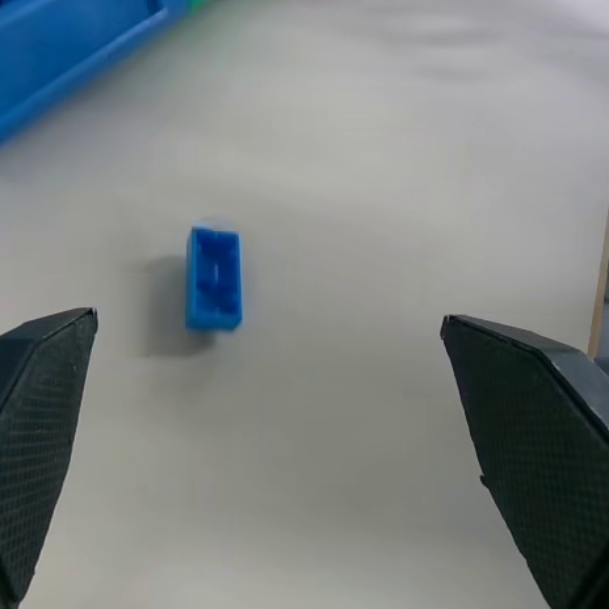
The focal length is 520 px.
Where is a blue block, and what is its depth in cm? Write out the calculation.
Pixel: (214, 268)
Endpoints: (214, 231), (214, 330)
Apparent size = 330 - 231 = 99 px
Actual size ≈ 3.3 cm
Distance from the camera = focal length * actual size / apparent size = 520 * 3.3 / 99 = 17.3 cm
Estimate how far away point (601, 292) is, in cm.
23.1
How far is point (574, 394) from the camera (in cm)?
6.6
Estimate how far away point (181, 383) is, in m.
0.160
